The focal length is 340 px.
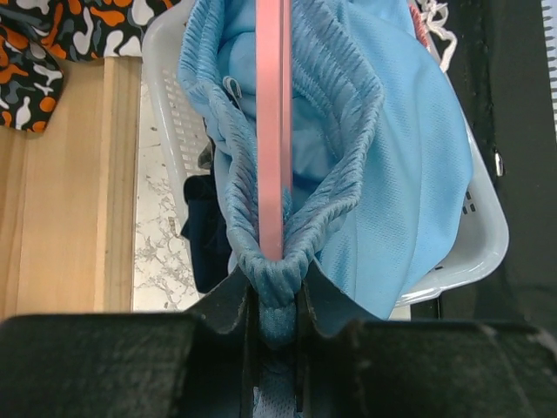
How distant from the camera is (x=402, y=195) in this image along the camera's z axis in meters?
0.23

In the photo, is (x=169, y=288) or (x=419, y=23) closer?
(x=419, y=23)

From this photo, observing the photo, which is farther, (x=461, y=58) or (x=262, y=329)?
(x=461, y=58)

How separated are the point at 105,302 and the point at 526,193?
0.49 m

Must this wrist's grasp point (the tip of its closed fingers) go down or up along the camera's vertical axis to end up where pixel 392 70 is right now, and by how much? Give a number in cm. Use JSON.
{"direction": "up", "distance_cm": 11.0}

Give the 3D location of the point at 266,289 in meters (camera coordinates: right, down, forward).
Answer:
(-0.005, 0.022, 0.094)

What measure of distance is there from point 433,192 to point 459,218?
0.102 ft

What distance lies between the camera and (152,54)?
0.37 m

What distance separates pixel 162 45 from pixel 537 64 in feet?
1.29

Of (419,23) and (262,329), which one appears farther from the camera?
(419,23)

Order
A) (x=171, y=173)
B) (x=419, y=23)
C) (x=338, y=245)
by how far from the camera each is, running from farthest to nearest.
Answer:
(x=171, y=173) → (x=419, y=23) → (x=338, y=245)

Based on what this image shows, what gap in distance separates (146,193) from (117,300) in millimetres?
148

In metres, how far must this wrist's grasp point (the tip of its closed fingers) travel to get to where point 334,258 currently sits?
0.07

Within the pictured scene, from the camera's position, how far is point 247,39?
24.9 cm

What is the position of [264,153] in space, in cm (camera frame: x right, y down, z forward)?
(-0.6, -1.6, 9.8)

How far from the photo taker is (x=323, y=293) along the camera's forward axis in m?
0.09

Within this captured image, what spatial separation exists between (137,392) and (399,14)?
27.1 cm

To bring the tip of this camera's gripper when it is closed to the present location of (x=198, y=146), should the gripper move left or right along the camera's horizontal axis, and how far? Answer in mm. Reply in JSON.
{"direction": "left", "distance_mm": 92}

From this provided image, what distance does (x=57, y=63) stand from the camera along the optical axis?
0.51 m

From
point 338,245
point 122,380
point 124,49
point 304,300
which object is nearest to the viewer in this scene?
point 122,380

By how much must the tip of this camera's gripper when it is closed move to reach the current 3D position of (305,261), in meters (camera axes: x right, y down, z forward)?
(0.008, -0.004, -0.051)

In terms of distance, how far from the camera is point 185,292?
44.4 cm

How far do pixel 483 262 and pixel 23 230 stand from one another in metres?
0.64

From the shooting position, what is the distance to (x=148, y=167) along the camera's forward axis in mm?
481

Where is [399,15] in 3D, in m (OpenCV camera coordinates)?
(0.080, -0.135, 0.234)

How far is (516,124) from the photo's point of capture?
0.34 m

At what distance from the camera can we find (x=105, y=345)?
0.03m
